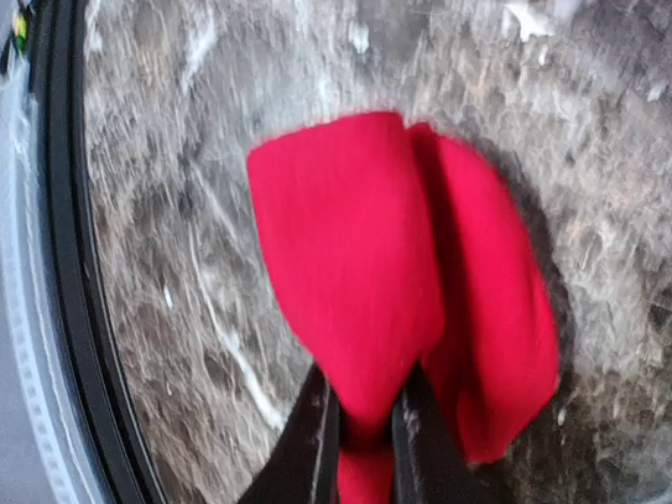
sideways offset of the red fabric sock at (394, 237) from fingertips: 0.004 metres to the right.
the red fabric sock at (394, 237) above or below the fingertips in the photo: Above.
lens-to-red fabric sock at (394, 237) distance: 0.070 metres.
